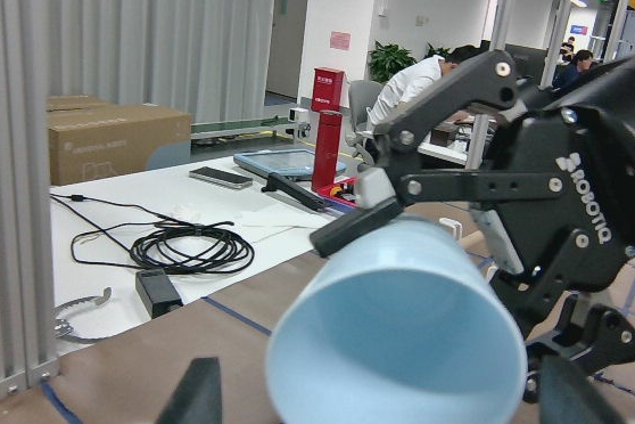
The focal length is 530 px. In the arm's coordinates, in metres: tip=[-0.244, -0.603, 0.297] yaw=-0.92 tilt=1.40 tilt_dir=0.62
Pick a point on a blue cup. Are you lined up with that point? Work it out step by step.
Blue cup: pixel (396, 352)
Going straight down, the gripper lands: below the picture
Offset right in the picture: about 0.015 m
Offset up in the picture: about 0.060 m
Picture right, in the arm's axes = (cos(yaw), sin(yaw)) = (cos(-0.92), sin(-0.92)) = (0.606, -0.796)
Picture up, in the arm's axes = (-sin(yaw), cos(yaw)) = (0.796, 0.606)
Move = offset right * picture right + offset up * picture up = 0.015 * (0.606, -0.796) + 0.060 * (0.796, 0.606) = (0.057, 0.024) m
Target = tip + move = (-0.244, -0.603) + (0.057, 0.024) = (-0.187, -0.579) m
Length of the move = sqrt(0.057^2 + 0.024^2) = 0.062 m
Lined up (within 0.02 m)? 0.062 >= 0.02, so no
